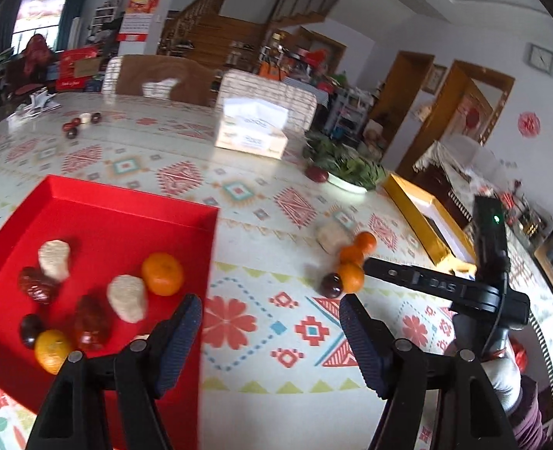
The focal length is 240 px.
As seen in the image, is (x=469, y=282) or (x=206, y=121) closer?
(x=469, y=282)

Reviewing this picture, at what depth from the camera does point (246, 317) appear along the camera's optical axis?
204mm

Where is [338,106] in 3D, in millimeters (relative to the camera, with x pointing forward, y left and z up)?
(3644, -1079, 2050)

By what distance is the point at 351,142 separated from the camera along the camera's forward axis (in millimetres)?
3683

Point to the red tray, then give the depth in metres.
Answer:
[126,213], 0.235 metres

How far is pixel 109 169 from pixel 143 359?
330 millimetres

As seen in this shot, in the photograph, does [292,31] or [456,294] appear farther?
[292,31]

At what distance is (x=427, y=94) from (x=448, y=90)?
342 mm

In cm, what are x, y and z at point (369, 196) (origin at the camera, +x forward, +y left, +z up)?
(53.2, -22.1, 7.0)

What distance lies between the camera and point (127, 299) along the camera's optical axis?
0.141m

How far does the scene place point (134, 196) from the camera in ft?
0.736

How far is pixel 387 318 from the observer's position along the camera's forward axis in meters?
0.259

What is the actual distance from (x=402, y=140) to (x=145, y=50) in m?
3.295

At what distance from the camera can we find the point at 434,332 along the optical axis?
10.40 inches

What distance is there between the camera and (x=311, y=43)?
360.9 centimetres

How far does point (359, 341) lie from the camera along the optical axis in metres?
0.083

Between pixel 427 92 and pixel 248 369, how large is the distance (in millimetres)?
3436

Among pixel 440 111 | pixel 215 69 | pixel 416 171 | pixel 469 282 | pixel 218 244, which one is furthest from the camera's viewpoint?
pixel 215 69
